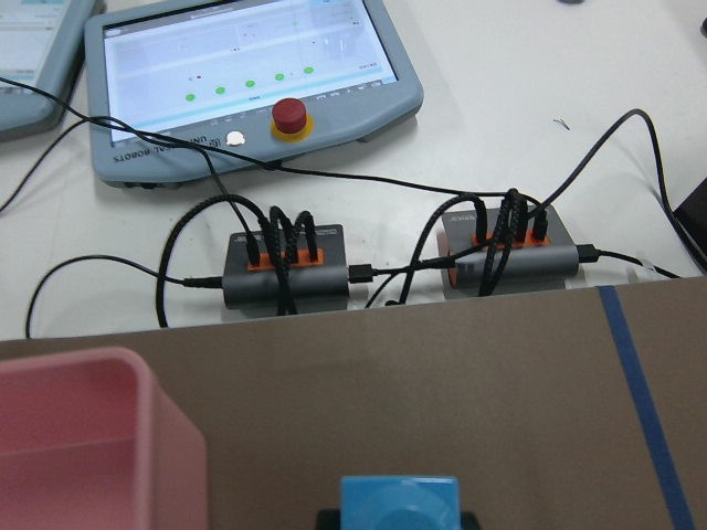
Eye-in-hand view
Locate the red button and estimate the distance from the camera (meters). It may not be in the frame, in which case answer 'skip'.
(289, 115), 0.430m

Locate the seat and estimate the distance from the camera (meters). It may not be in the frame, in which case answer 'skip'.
skip

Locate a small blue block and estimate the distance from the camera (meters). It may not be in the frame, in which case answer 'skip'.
(398, 502), 0.134m

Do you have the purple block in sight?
No.

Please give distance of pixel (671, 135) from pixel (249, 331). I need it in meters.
0.438m.

